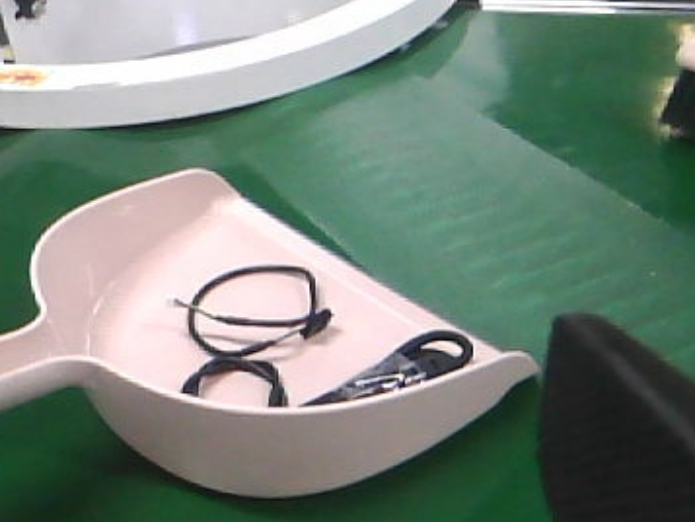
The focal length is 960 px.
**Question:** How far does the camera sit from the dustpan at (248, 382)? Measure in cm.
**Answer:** Around 44.9 cm.

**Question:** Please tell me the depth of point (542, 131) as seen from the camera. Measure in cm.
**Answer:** Around 61.7 cm.

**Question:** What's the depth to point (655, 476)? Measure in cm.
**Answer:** Around 10.1 cm.

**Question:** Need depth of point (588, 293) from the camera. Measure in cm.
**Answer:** Around 48.8 cm.

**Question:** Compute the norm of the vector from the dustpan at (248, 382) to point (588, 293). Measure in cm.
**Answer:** Around 17.2 cm.

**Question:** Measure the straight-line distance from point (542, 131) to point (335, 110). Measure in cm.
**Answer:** Around 13.9 cm.

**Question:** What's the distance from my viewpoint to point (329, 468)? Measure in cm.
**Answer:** Around 38.5 cm.

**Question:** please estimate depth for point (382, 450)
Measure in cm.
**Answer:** Around 39.1 cm.

